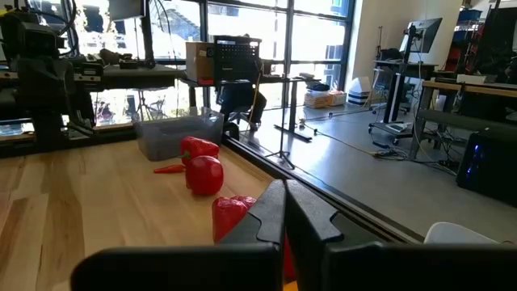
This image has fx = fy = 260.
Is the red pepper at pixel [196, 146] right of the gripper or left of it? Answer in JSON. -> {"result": "left"}
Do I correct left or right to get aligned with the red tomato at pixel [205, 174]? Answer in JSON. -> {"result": "left"}
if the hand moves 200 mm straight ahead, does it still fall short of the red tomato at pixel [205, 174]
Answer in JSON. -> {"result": true}
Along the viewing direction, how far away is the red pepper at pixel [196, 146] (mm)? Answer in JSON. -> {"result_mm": 517}
